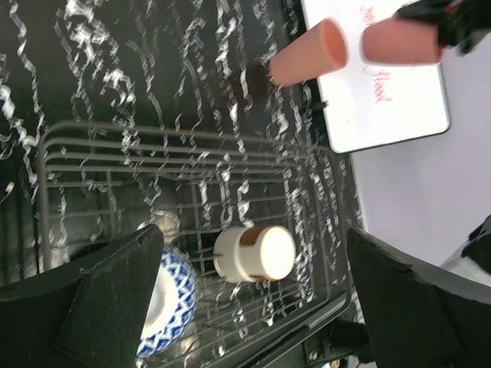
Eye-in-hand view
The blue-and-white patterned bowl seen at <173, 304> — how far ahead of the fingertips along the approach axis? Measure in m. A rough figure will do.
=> around 0.02 m
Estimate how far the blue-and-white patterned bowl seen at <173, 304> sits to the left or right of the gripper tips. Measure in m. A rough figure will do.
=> left by 0.08 m
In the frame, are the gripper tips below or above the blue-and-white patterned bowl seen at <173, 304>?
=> above
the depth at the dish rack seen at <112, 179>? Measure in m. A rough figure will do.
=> around 0.36 m
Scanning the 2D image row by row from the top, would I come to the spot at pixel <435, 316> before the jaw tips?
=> no
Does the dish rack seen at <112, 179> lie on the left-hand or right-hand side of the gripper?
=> left
